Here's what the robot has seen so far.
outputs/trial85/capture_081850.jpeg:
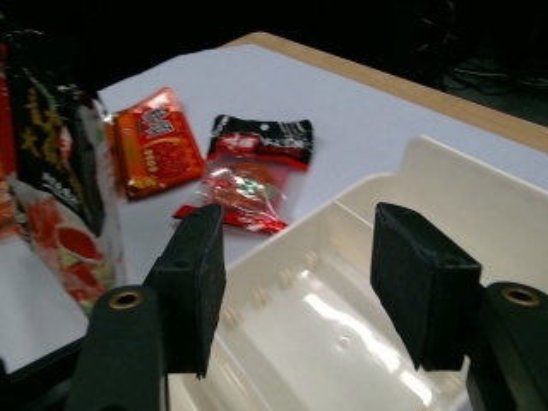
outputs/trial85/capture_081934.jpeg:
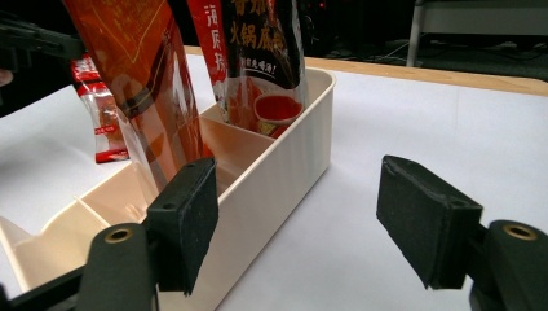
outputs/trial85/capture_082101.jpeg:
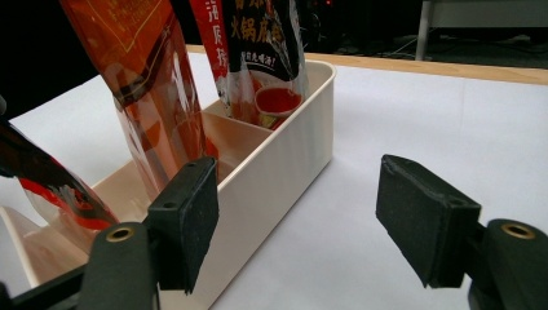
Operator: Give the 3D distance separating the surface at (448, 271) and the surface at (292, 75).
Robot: 0.156 meters.
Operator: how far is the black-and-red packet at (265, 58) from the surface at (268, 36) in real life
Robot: 0.016 meters.
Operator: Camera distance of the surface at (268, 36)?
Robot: 0.203 meters.
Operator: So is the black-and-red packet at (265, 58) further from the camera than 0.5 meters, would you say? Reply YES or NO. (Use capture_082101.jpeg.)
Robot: NO.
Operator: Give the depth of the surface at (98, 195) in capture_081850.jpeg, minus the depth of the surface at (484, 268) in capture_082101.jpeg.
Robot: 0.149 meters.
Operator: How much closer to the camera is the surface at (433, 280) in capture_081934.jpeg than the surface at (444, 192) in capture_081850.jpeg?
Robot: 0.194 meters.
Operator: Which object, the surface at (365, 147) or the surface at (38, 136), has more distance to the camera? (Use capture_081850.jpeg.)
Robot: The surface at (365, 147).
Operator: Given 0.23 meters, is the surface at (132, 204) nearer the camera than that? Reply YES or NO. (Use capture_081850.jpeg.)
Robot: NO.
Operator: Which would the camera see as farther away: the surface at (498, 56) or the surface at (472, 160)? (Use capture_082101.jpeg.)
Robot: The surface at (498, 56).
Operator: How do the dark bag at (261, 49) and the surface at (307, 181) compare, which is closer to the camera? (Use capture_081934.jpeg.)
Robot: The dark bag at (261, 49).
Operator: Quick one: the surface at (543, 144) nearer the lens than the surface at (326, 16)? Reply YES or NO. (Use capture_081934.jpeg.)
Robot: YES.
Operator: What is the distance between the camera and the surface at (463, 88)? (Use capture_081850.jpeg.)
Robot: 1.718 meters.
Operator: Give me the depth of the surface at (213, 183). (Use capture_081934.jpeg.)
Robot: 0.092 meters.
